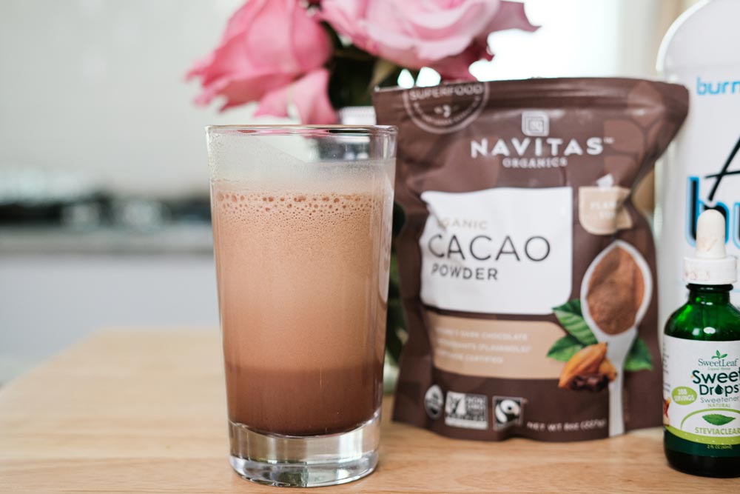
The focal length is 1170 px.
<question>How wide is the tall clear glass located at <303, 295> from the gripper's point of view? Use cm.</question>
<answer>The real-world width of the tall clear glass located at <303, 295> is close to 7.1 centimeters.</answer>
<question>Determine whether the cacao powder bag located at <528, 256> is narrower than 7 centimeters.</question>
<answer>No</answer>
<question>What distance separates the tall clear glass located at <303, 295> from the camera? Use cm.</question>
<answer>The tall clear glass located at <303, 295> has a depth from the camera of 49.9 centimeters.</answer>
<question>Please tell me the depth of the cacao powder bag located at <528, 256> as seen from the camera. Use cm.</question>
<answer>Along the camera's viewing axis, the cacao powder bag located at <528, 256> is 55.8 centimeters out.</answer>
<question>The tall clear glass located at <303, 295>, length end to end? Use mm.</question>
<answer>Judging from the image, the tall clear glass located at <303, 295> is about 154 millimeters long.</answer>
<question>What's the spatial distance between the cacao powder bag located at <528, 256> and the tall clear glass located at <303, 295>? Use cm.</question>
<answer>The segment joining the cacao powder bag located at <528, 256> and the tall clear glass located at <303, 295> has a length of 12.1 centimeters.</answer>
